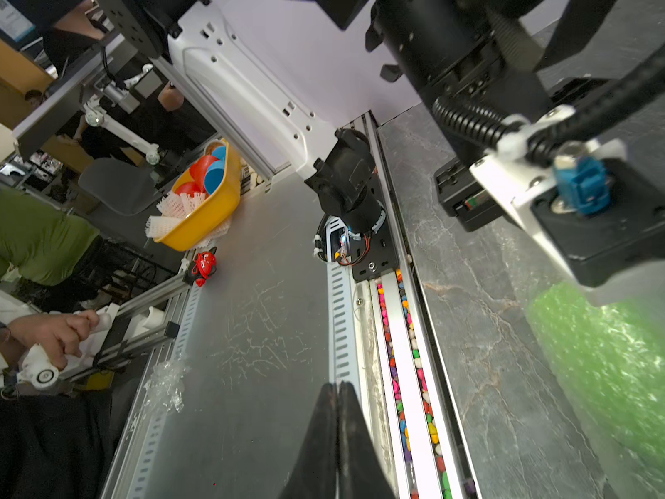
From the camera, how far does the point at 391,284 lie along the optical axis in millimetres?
383

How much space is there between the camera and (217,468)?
378mm

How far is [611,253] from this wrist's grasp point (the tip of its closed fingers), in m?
0.10

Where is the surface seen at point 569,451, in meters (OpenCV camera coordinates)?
(0.185, 0.147, 0.221)

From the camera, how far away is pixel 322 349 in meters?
0.39

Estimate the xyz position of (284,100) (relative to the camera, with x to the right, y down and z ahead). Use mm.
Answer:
(-55, -157, 314)

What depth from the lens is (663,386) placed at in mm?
155

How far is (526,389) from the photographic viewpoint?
252 millimetres

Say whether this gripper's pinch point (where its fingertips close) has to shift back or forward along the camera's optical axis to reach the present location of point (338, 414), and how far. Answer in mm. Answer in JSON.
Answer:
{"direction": "back", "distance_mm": 18}

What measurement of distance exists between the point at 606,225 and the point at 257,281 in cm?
50.5

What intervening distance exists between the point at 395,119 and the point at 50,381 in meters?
0.78

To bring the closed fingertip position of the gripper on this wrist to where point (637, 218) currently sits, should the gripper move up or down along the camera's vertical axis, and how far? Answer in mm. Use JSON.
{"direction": "up", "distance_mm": 58}

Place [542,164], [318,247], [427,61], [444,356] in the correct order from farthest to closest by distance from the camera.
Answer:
1. [318,247]
2. [444,356]
3. [427,61]
4. [542,164]

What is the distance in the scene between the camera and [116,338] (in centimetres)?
67.6

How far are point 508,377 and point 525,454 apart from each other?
0.06 metres

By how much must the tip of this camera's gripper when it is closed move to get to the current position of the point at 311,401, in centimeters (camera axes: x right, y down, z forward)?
(-2.7, 12.9, 25.9)

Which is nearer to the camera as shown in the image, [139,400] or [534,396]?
[534,396]

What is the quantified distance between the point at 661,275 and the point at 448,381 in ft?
0.73

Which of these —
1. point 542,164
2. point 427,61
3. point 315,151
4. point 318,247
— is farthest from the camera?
point 318,247

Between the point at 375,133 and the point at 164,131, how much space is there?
94.2cm

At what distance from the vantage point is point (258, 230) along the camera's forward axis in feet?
2.06

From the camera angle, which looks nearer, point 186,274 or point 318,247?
point 318,247

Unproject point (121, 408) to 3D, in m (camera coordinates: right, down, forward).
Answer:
(-0.432, 0.301, 0.581)

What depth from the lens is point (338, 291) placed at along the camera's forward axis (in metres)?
0.42

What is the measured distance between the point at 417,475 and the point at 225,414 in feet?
0.92

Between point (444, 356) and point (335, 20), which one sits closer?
point (335, 20)

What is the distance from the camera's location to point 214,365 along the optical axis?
1.579 ft
